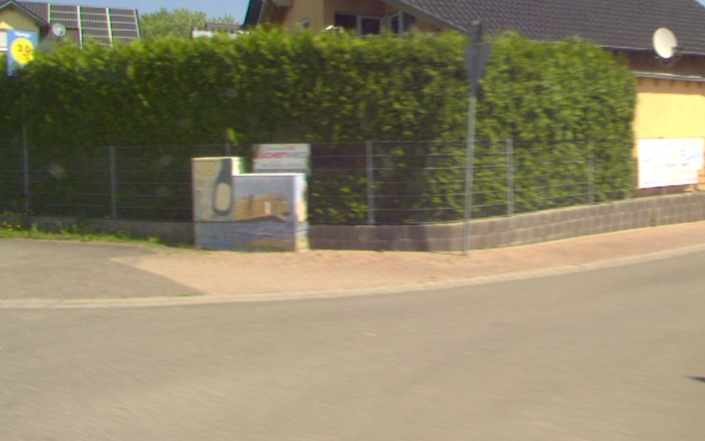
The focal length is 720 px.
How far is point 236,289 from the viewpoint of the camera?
29.4 ft

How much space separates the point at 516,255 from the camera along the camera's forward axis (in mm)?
10881

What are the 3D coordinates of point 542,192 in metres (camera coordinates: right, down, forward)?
(3.34, -0.45, 12.43)

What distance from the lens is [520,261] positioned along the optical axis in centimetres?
1029

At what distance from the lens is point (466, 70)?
11.1m

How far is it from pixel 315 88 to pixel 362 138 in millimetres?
1084

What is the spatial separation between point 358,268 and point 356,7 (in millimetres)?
13869

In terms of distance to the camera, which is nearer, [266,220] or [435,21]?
[266,220]

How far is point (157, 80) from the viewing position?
42.5ft

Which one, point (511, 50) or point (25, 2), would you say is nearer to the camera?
point (511, 50)

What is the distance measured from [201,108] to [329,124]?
234 cm

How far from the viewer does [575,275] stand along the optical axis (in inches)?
366

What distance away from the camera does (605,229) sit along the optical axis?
13598 millimetres

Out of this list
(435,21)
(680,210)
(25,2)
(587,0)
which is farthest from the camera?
(25,2)

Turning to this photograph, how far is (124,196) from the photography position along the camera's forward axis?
45.0ft

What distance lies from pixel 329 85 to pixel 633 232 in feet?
22.2

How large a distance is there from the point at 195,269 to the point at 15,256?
315cm

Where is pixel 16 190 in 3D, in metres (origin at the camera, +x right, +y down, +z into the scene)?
(-6.38, -0.63, 15.65)

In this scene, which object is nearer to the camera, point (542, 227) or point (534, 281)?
point (534, 281)

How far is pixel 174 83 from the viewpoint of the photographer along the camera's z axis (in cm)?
1278

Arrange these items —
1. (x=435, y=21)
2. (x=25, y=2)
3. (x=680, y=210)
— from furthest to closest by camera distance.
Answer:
(x=25, y=2), (x=435, y=21), (x=680, y=210)

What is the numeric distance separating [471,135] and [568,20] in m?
12.0

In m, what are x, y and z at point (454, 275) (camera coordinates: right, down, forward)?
(1.34, 0.70, 9.53)
